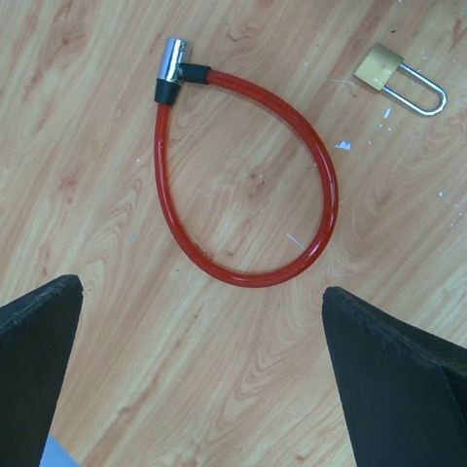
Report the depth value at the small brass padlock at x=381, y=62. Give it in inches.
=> 13.1
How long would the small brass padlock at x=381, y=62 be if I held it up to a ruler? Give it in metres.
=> 0.074
